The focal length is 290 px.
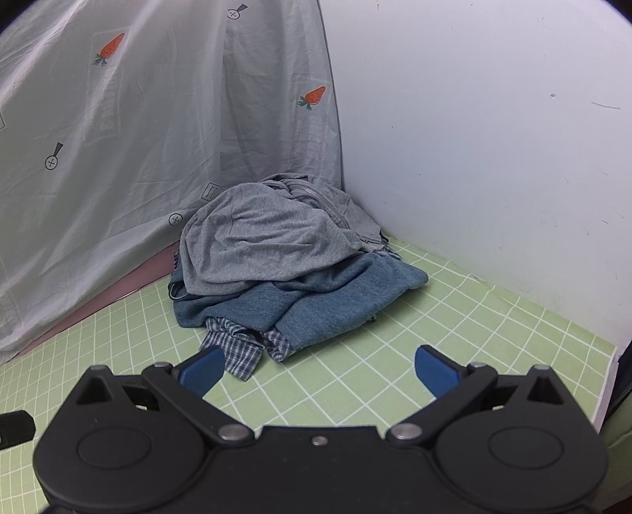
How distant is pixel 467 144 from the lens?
1.136 ft

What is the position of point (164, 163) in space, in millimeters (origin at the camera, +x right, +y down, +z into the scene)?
(-302, -210, 475)

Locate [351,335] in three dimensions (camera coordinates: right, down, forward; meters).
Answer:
(0.036, 0.078, 0.366)

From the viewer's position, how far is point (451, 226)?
1.424 ft

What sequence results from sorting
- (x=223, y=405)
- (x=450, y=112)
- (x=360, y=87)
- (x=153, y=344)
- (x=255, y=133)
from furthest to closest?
(x=255, y=133), (x=360, y=87), (x=153, y=344), (x=450, y=112), (x=223, y=405)

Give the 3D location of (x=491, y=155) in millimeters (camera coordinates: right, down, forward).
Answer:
(225, -158, 323)

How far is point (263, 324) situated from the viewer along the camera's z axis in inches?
13.79

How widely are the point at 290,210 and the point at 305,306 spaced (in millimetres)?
151

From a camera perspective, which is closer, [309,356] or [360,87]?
[309,356]

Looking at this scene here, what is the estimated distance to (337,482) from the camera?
0.042 metres

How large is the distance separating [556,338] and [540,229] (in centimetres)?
14.6

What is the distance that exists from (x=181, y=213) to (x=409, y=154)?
0.441 meters

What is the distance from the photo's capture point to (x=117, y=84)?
0.336 m

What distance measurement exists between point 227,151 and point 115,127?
0.819 feet

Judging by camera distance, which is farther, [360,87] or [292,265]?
[360,87]

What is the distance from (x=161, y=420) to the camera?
5.3cm

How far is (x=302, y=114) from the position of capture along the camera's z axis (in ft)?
1.820

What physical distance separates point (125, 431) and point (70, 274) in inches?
23.94

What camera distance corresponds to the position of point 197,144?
48.9cm

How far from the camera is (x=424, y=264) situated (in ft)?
1.556

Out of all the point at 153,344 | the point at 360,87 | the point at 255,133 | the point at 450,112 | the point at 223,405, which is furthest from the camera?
the point at 255,133

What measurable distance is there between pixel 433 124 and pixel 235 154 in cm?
40.5

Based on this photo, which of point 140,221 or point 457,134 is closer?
point 457,134
